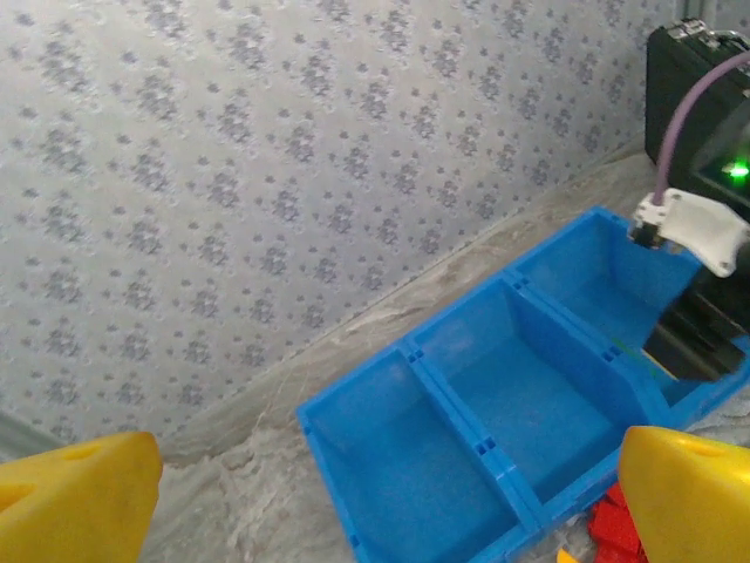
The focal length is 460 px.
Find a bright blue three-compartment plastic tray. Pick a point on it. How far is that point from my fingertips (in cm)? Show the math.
Where the fingertips would meet: pixel (387, 455), depth: about 9.3 cm
Bright blue three-compartment plastic tray: pixel (475, 434), depth: about 44.1 cm
Ahead = object depth - fingertip depth = 44.1 - 9.3 = 34.8 cm
Right of the fingertips: about 8.9 cm
Down from the fingertips: about 11.1 cm
Total distance = sqrt(ahead^2 + right^2 + down^2) = sqrt(34.8^2 + 8.9^2 + 11.1^2) = 37.6 cm
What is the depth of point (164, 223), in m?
0.587
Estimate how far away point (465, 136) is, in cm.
70.4
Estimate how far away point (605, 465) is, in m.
0.434
